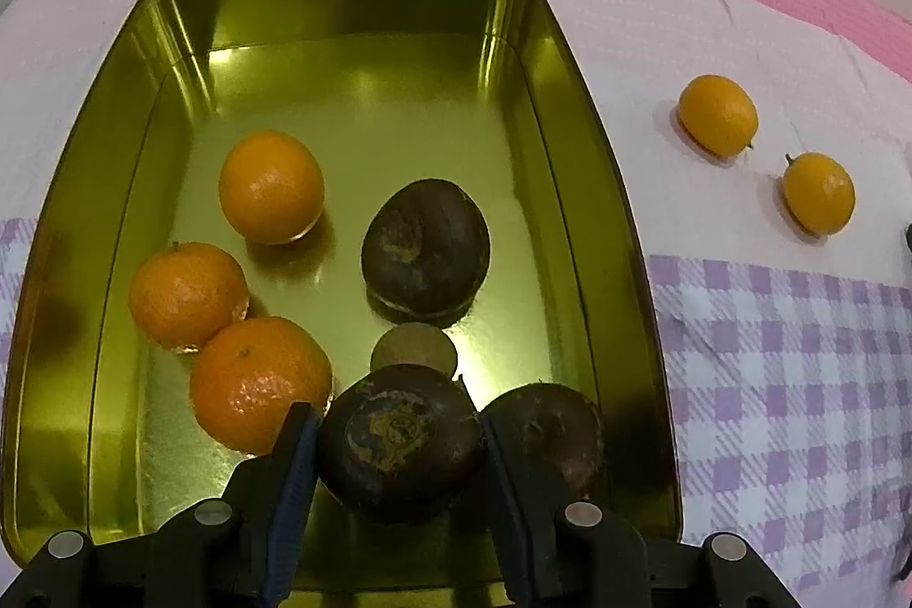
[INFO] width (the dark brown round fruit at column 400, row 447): 3 cm
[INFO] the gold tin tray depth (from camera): 21 cm
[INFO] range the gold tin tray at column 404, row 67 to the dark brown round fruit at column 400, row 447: 17 cm
